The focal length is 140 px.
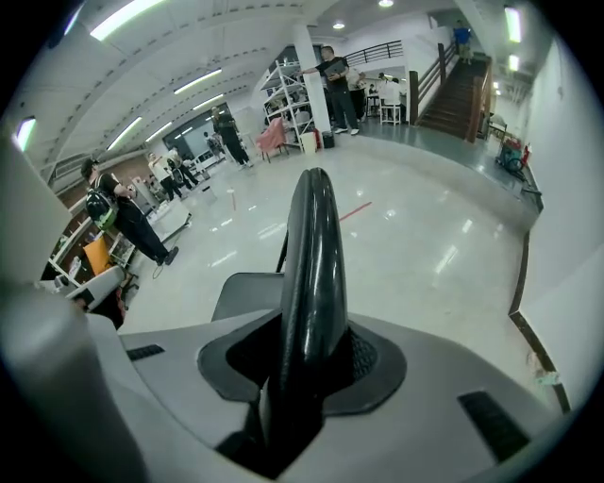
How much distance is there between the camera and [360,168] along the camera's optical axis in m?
1.781

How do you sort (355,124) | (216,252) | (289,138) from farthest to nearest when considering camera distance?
(289,138)
(355,124)
(216,252)

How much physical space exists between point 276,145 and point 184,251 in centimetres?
278.5

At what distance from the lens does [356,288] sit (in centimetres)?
80.6

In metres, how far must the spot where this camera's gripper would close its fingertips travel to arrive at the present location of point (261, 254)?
1.124

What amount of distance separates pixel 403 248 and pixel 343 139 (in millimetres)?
2528

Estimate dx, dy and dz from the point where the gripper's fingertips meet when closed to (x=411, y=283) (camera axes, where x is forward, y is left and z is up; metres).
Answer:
(0.621, -0.642, -0.209)

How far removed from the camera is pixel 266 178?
7.558ft

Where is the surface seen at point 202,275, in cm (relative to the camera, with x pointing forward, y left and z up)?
(117.9, 98.8, -34.6)

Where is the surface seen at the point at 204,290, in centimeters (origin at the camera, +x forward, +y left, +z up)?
(106.1, 88.3, -43.9)

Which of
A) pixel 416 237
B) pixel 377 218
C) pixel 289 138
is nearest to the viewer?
pixel 416 237

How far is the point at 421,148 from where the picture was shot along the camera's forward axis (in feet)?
4.310

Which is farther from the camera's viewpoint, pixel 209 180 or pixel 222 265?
pixel 209 180

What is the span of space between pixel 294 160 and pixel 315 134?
84.4 cm

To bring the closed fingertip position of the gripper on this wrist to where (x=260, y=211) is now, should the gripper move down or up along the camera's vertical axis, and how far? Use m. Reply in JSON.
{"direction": "up", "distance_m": 0.386}

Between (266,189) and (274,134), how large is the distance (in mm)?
1684

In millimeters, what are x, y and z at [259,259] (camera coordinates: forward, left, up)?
(1139, 381, -164)

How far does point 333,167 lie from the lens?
1981 mm

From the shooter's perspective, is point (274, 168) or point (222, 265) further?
point (274, 168)

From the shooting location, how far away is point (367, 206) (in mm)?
1252

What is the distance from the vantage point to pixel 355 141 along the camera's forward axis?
2199 millimetres

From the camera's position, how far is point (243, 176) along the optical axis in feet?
9.095

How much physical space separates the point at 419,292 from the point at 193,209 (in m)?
3.483

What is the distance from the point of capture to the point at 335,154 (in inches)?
93.56

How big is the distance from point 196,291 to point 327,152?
9.794ft

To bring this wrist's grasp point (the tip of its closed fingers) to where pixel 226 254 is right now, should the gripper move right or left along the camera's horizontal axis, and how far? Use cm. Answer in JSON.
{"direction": "left", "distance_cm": 75.5}

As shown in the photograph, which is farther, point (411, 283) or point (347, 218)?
point (347, 218)
